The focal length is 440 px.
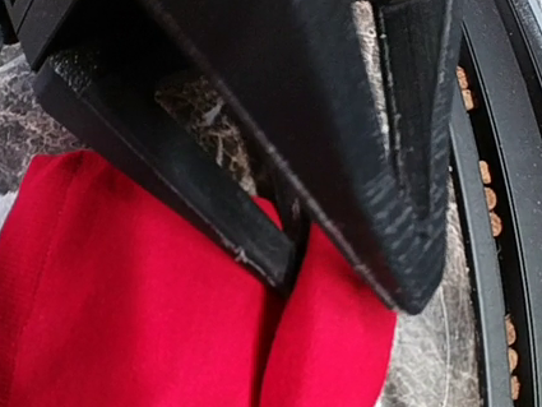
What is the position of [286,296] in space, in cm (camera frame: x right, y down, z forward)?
(0.3, 2.1, 9.8)

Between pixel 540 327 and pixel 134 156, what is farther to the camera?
pixel 540 327

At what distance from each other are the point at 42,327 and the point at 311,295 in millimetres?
66

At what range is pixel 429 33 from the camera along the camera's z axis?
7.0 cm

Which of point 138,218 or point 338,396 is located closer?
point 338,396

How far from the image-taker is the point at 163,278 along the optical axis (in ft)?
0.327

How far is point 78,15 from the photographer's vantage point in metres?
0.060

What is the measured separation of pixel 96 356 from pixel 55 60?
66 millimetres

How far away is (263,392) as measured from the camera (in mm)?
89

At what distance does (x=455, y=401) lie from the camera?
0.103 m

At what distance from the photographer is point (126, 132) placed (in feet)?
0.250

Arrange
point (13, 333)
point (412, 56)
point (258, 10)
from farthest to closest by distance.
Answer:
point (13, 333) > point (412, 56) > point (258, 10)

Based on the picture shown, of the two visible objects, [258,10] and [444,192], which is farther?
[444,192]

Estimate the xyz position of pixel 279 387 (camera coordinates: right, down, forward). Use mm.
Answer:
(2, 38, 85)

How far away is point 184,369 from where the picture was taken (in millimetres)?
93

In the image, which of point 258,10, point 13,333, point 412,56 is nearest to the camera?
point 258,10

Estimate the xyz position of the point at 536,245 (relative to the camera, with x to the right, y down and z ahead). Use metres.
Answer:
(0.082, 0.012, 0.119)

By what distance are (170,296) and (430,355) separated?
0.069 metres

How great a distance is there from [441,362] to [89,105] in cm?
10.4

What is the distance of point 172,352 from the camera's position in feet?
0.309

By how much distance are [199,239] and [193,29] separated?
6.4cm

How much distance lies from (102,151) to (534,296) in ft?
0.403

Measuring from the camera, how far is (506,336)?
110 millimetres
